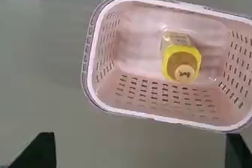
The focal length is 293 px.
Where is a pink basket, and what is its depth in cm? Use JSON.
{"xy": [165, 96], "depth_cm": 53.4}
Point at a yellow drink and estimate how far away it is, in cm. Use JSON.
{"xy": [179, 58], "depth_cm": 44.8}
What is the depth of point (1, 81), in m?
0.645
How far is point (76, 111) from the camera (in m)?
0.661
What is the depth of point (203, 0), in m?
0.625
